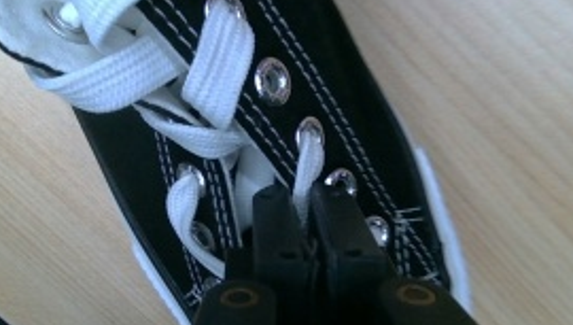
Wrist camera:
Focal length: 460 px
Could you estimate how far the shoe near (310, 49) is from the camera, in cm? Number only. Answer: 10.1
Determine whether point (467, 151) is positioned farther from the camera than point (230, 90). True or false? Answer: True
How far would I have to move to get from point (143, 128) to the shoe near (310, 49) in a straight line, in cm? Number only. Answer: 4.3
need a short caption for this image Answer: Robot gripper lacing a black sneaker
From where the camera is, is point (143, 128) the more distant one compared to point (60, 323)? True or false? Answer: False
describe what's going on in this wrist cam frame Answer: A black sneaker with white laces and silver eyelets sits on a light wood-look surface. The black gripper fingers reach in from the bottom, with a white lace running up from between them to one of the eyelets. The lacing is only partly done, and some eyelets are empty.
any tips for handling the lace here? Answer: Grip it firmly near the end and pull gently so it doesn't twist or snag in the eyelet.
